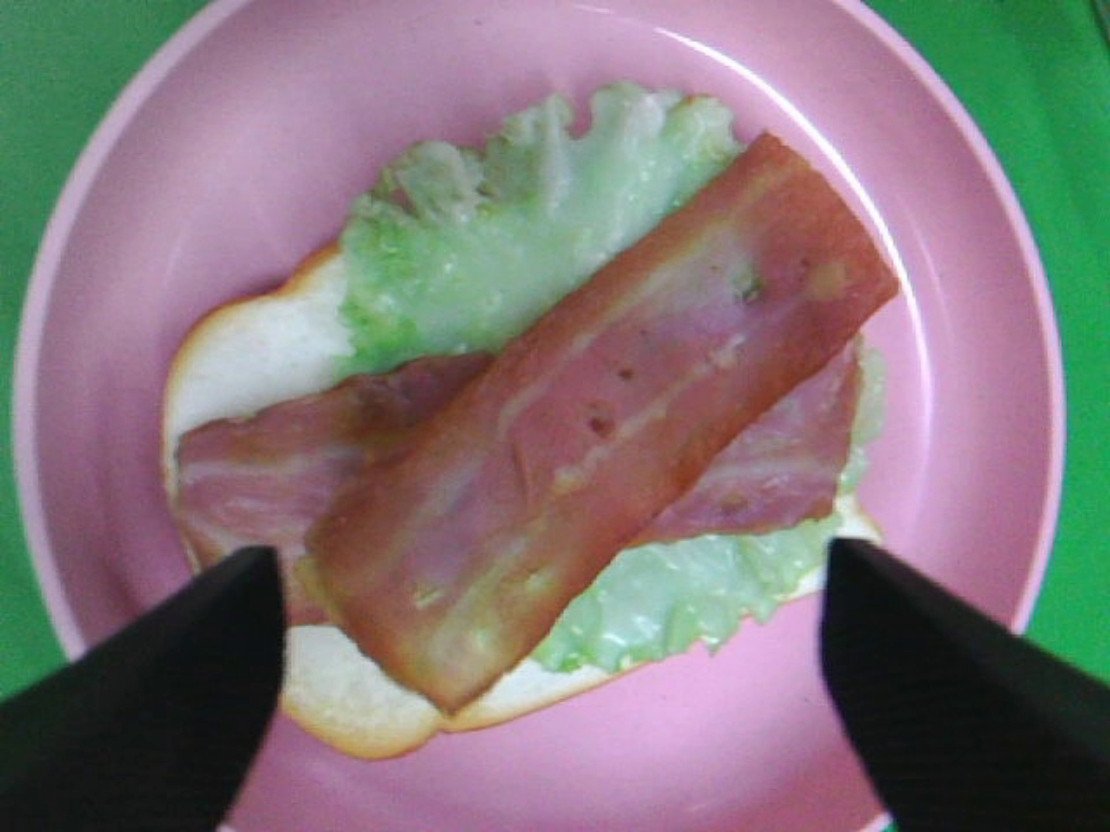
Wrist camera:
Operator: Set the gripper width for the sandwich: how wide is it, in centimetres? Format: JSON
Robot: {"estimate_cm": 14.3}
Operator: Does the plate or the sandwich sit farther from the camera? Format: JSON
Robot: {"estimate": "plate"}
